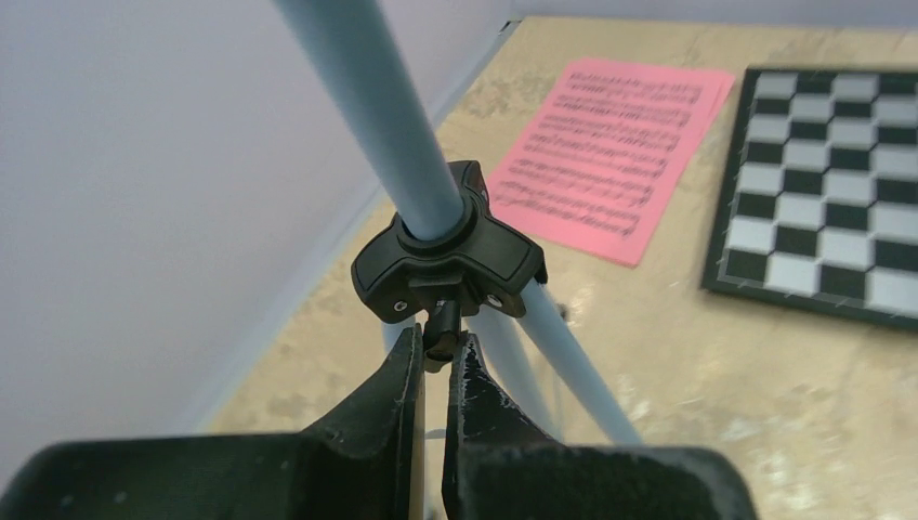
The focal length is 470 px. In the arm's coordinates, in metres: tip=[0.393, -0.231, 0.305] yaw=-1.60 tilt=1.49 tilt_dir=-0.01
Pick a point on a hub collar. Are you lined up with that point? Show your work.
Hub collar: pixel (449, 260)
Spot straight below the gripper: (441, 340)
Gap right in the image ≈ 0.009 m
Gap up in the image ≈ 0.015 m
Image right, in the arm's axes = (cos(yaw), sin(yaw)) = (cos(-1.60), sin(-1.60)) = (-0.029, -1.000)
Image up, in the arm's axes = (-sin(yaw), cos(yaw)) = (1.000, -0.029)
Move = gap right · image right + gap up · image up = 0.009 · (-0.029, -1.000) + 0.015 · (1.000, -0.029) = (0.015, -0.009) m
Goal = tip + move = (0.393, -0.231) + (0.015, -0.009) = (0.408, -0.240) m
Length of the move = √(0.015² + (-0.009)²) = 0.017 m
Lined up (within 0.02 m)? 0.017 < 0.02, so yes
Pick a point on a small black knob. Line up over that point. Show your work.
Small black knob: pixel (441, 330)
Spot straight below the gripper: (441, 340)
Gap right in the image ≈ 0.004 m
Gap up in the image ≈ -0.004 m
Image right, in the arm's axes = (cos(yaw), sin(yaw)) = (cos(-1.60), sin(-1.60)) = (-0.029, -1.000)
Image up, in the arm's axes = (-sin(yaw), cos(yaw)) = (1.000, -0.029)
Move = gap right · image right + gap up · image up = 0.004 · (-0.029, -1.000) + (-0.004) · (1.000, -0.029) = (-0.004, -0.004) m
Goal = tip + move = (0.393, -0.231) + (-0.004, -0.004) = (0.389, -0.235) m
Length of the move = √((-0.004)² + (-0.004)²) = 0.006 m
Lined up already (within 0.02 m)? 0.006 < 0.02, so yes
